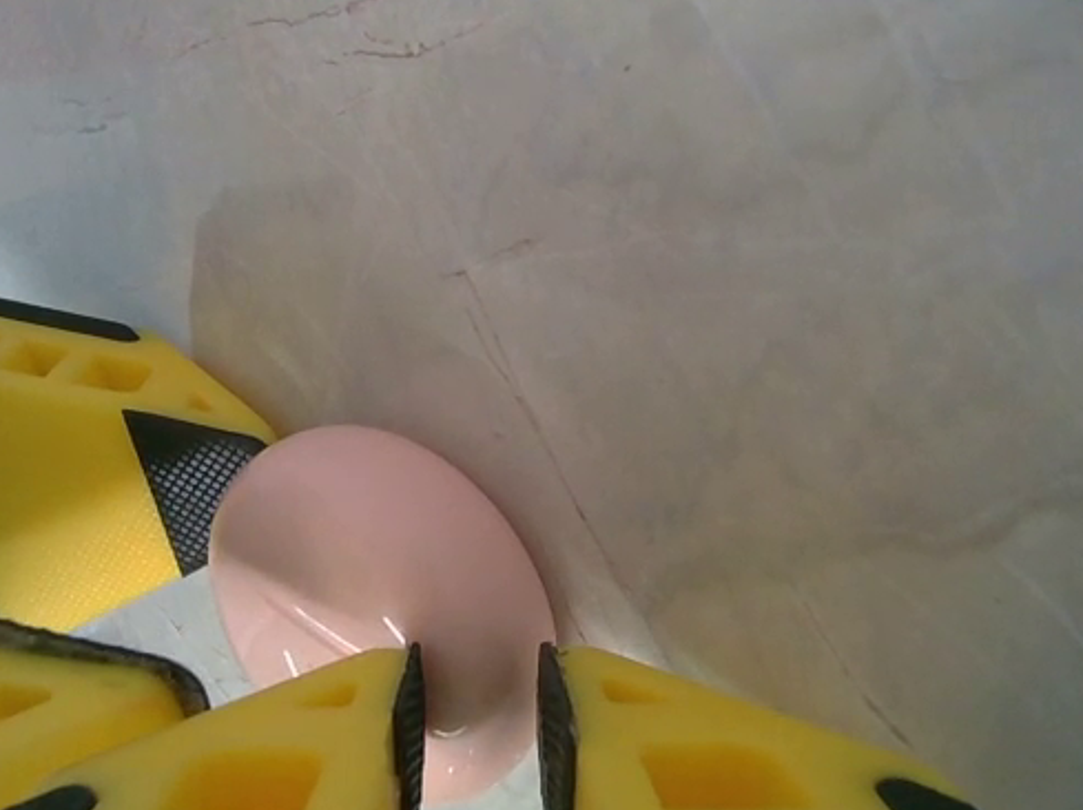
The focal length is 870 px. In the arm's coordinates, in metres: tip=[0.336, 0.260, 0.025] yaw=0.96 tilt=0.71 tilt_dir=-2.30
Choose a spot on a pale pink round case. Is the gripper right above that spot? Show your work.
Pale pink round case: at (355, 543)
Where the gripper would land: (480, 690)
Gap right in the image: about -0.016 m
Gap up in the image: about 0.014 m
Image right, in the arm's axes = (cos(yaw), sin(yaw)) = (cos(0.96), sin(0.96)) = (0.574, 0.819)
Image up, in the arm's axes = (-sin(yaw), cos(yaw)) = (-0.819, 0.574)
Move = gap right * image right + gap up * image up = -0.016 * (0.574, 0.819) + 0.014 * (-0.819, 0.574) = (-0.021, -0.005) m
Target = tip + move = (0.336, 0.260) + (-0.021, -0.005) = (0.315, 0.255) m
Distance to move = sqrt((-0.021)^2 + (-0.005)^2) = 0.022 m
Lined up (within 0.02 m)? 0.022 >= 0.02, so no
